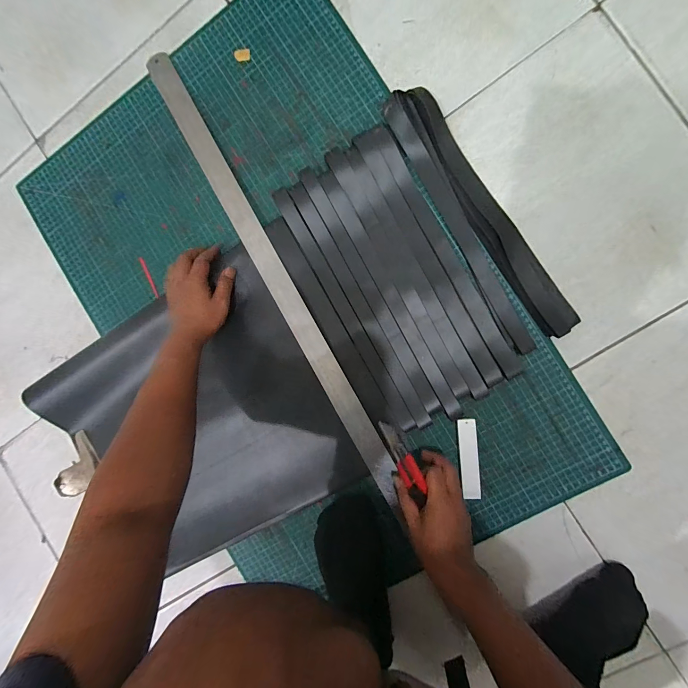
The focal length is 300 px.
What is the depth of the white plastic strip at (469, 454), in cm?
44.8
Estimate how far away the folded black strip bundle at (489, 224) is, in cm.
42.4
